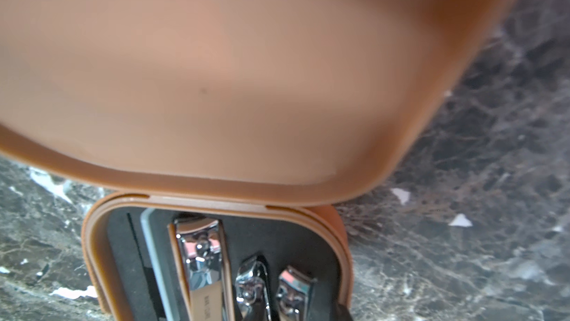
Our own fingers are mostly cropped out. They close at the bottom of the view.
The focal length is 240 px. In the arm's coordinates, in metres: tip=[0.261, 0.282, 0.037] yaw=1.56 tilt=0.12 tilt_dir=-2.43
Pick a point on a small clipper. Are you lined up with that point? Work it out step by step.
Small clipper: at (295, 287)
Where the gripper would land: (297, 309)
Offset right in the picture: about -0.001 m
Offset up in the picture: about 0.010 m
Picture right, in the arm's axes = (cos(yaw), sin(yaw)) = (cos(1.56), sin(1.56)) = (0.011, 1.000)
Picture up, in the arm's axes = (-sin(yaw), cos(yaw)) = (-1.000, 0.011)
Move = offset right * picture right + offset up * picture up = -0.001 * (0.011, 1.000) + 0.010 * (-1.000, 0.011) = (-0.010, -0.001) m
Goal = tip + move = (0.261, 0.282) + (-0.010, -0.001) = (0.251, 0.281) m
Length of the move = sqrt((-0.010)^2 + (-0.001)^2) = 0.010 m
Lined up (within 0.02 m)? 0.010 < 0.02, so yes
